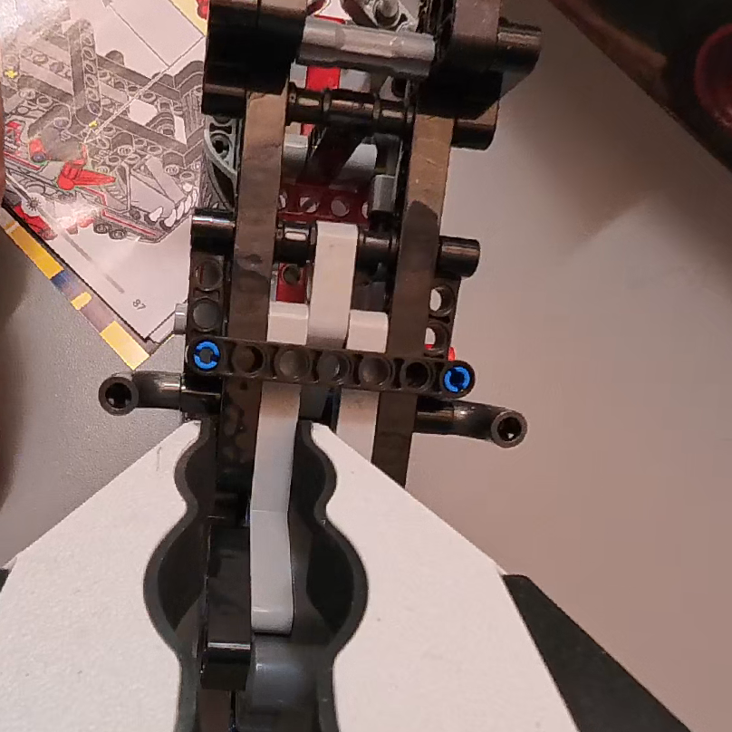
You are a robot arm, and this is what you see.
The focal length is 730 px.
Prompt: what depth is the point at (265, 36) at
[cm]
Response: 13.2

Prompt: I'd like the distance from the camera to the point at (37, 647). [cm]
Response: 7.3

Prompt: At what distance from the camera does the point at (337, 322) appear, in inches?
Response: 5.8

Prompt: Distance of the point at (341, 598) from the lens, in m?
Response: 0.099

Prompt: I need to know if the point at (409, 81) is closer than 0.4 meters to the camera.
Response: Yes.

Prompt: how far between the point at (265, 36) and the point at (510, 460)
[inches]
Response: 5.5

